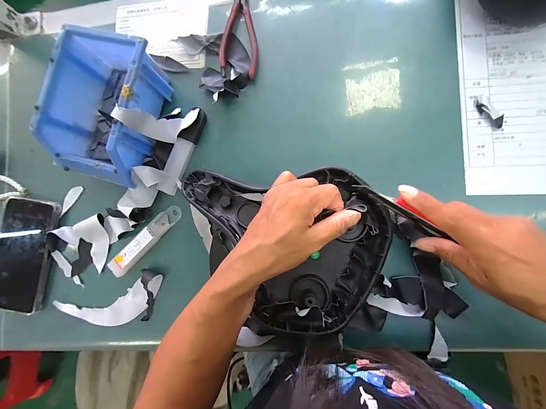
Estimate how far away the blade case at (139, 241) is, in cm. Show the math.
Edge pixels: (112, 273), (179, 207)
Actual size ≈ 13.3 cm
Size in pixels = √((179 − 112)² + (273 − 207)²) = 94 px
Focal length ≈ 240 px
Distance = focal length × actual size / size in pixels = 240 × 13.3 / 94 = 34.0 cm
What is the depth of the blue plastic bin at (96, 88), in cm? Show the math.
Edge pixels: (125, 34), (80, 173)
Actual size ≈ 19.5 cm
Size in pixels = √((125 − 80)² + (173 − 34)²) = 146 px
Distance = focal length × actual size / size in pixels = 240 × 19.5 / 146 = 32.1 cm
